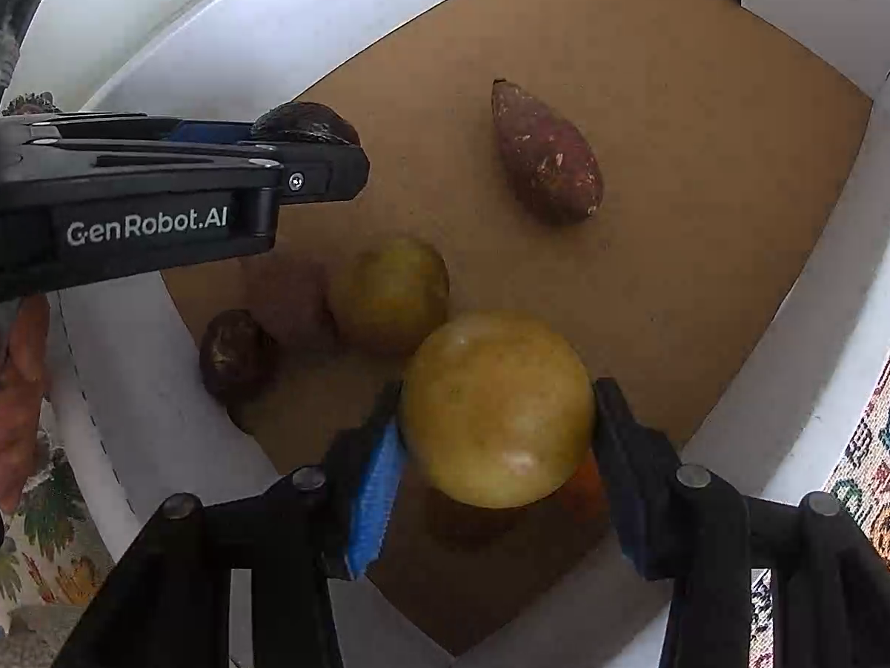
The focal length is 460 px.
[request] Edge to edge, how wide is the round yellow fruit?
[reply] 0.044 metres.
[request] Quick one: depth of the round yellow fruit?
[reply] 0.091 metres.
